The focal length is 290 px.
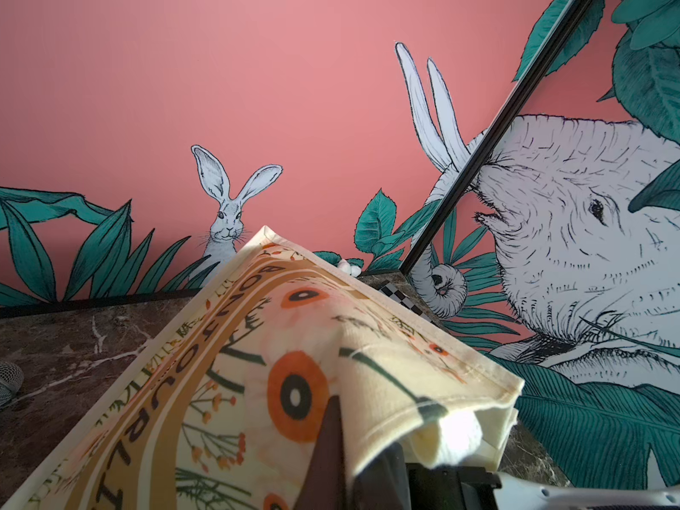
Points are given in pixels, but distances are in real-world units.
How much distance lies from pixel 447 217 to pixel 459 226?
2.03 inches

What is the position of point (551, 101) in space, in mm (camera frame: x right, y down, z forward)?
(535, -363, 698)

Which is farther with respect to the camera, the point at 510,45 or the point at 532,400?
the point at 532,400

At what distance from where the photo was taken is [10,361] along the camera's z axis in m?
0.41

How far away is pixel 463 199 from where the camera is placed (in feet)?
2.95

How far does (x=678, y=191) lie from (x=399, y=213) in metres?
0.58

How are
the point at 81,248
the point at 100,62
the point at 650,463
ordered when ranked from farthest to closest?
the point at 650,463
the point at 81,248
the point at 100,62

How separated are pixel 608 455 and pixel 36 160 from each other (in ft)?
3.88

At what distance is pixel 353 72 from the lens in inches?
20.30

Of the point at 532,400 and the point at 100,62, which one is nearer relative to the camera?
the point at 100,62

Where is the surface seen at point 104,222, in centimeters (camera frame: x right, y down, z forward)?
(-37.6, -5.0, 46.5)

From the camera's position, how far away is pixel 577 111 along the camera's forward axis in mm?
657

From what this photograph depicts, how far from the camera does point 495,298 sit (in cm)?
83.3

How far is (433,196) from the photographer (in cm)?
89.0

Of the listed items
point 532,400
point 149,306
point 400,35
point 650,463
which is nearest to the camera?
point 400,35

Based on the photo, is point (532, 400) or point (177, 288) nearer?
point (177, 288)

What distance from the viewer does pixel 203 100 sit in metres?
0.43

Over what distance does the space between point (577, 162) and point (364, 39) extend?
1.881 feet

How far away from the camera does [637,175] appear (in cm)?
58.4

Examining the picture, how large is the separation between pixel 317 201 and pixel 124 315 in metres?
0.42

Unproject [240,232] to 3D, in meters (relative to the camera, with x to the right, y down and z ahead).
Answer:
(-0.212, -0.046, 0.614)

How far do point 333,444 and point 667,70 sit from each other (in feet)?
2.93

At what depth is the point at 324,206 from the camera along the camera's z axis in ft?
2.27
